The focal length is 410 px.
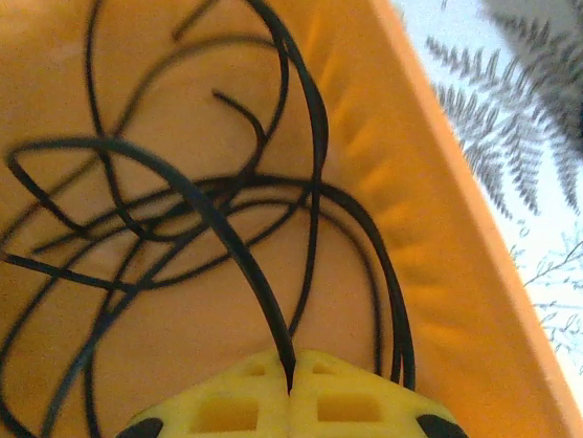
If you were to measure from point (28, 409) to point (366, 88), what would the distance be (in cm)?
16.1

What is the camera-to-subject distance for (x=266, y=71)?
0.573 ft

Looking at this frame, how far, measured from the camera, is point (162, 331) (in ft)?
0.52

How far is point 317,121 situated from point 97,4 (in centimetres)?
9.7

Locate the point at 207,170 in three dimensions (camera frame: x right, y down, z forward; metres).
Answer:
(-0.035, -0.020, 0.169)

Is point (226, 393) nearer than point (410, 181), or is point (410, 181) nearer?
point (226, 393)

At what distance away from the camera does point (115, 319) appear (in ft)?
0.49

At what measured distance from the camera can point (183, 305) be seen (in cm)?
16.0

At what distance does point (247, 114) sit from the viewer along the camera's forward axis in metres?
0.17

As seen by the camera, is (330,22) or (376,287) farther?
(376,287)

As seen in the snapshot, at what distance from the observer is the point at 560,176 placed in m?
0.18

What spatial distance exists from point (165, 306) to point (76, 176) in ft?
0.21

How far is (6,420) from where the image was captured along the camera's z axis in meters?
0.13

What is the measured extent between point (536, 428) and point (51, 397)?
15.8 cm

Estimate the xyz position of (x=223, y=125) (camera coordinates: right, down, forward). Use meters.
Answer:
(-0.029, -0.040, 0.172)

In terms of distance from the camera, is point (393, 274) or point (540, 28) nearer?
point (393, 274)

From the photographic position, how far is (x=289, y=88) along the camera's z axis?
0.574 feet

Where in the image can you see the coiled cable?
(207, 205)
